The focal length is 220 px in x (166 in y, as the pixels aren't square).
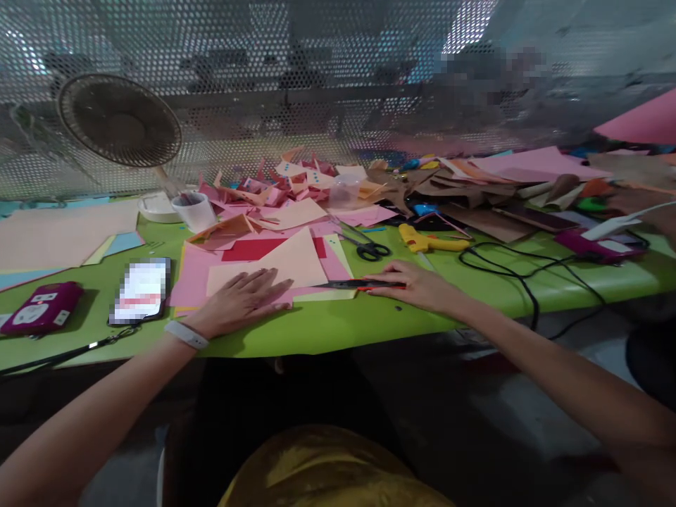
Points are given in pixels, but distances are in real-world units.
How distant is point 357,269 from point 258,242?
0.218 meters

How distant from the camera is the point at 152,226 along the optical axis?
0.458 meters

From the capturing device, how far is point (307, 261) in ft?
1.381

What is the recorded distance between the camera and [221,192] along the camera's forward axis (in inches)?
20.62

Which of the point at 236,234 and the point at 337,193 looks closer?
the point at 236,234

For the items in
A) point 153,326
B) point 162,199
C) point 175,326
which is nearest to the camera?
point 175,326

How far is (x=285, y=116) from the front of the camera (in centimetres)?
164.9

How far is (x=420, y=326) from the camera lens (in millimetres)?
364

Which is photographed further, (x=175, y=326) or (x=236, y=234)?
(x=236, y=234)

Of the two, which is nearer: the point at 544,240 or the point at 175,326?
the point at 175,326

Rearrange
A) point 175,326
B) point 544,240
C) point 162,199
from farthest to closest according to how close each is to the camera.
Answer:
1. point 544,240
2. point 162,199
3. point 175,326

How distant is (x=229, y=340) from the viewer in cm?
27.9

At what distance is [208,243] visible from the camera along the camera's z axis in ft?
1.414

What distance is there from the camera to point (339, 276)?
0.402 m

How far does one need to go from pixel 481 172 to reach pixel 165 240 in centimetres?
90.2

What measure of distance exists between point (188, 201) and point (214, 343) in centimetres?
36.0

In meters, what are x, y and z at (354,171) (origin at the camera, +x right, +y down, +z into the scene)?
(0.041, -0.320, 0.681)

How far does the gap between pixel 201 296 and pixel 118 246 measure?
0.280m

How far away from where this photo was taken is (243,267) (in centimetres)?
38.9

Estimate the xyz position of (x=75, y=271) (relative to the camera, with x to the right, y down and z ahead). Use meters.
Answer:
(-0.509, 0.047, 0.329)

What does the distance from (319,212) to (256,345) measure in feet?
1.319

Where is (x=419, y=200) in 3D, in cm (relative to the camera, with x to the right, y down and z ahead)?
(19.9, -17.9, 62.9)

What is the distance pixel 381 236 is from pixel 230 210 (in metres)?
0.366
